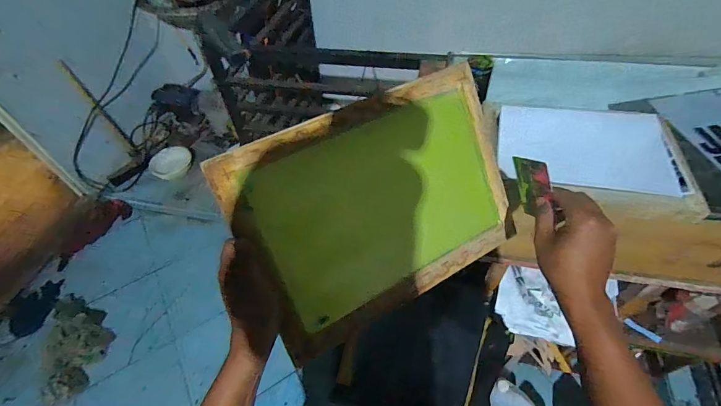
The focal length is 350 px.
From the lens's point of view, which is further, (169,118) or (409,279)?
(169,118)

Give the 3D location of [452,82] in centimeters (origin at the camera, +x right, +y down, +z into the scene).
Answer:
(11.9, -15.6, 45.8)

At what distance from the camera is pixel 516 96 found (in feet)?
3.315

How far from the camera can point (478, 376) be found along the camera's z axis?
1.215 m

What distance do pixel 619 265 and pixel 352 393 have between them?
97.6 centimetres

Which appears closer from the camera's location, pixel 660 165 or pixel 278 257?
pixel 278 257

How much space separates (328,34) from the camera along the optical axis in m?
1.965

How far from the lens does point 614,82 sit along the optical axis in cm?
94.0

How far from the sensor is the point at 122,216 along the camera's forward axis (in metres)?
1.888

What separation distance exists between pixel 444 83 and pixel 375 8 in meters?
1.778

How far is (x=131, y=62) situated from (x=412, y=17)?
159.3 centimetres

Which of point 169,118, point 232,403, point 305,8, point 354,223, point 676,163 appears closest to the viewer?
point 232,403

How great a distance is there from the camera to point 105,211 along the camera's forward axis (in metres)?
1.950

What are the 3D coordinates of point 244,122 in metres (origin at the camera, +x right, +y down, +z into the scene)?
(-0.478, -0.330, 1.461)

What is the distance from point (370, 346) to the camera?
132.6 centimetres

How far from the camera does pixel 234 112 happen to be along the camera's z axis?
1369 mm

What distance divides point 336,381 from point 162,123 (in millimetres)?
1828

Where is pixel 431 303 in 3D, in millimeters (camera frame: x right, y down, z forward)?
(256, 364, 1283)

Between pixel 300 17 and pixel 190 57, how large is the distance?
29.73 inches

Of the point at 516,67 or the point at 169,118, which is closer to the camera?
the point at 516,67

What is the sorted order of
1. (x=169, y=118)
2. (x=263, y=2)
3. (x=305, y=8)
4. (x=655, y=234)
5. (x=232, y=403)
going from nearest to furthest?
(x=232, y=403) → (x=655, y=234) → (x=263, y=2) → (x=305, y=8) → (x=169, y=118)

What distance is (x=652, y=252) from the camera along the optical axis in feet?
2.493

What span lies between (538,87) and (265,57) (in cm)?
127.7
